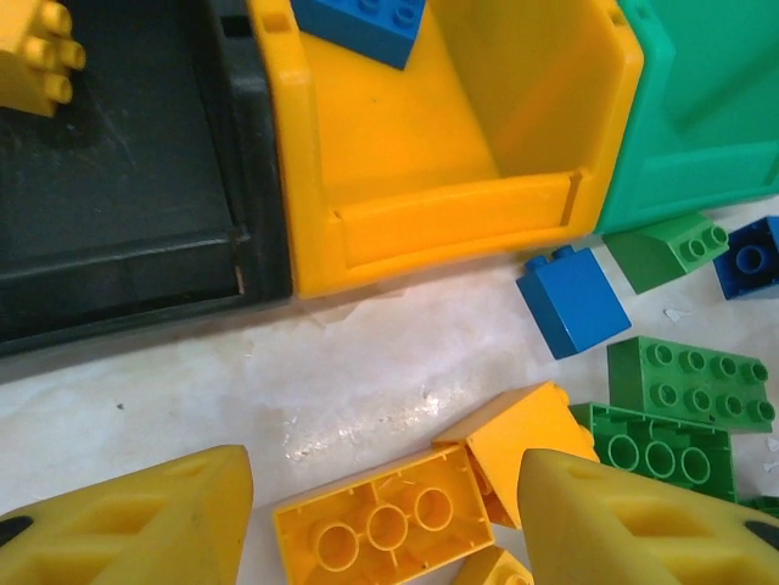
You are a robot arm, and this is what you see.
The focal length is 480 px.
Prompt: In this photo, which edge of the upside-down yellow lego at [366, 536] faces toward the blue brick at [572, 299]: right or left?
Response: right

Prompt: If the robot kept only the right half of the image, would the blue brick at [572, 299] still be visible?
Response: yes

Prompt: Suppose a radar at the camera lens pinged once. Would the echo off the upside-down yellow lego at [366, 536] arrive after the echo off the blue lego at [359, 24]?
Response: no

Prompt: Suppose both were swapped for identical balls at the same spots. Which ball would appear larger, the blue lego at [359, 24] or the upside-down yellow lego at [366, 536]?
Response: the upside-down yellow lego

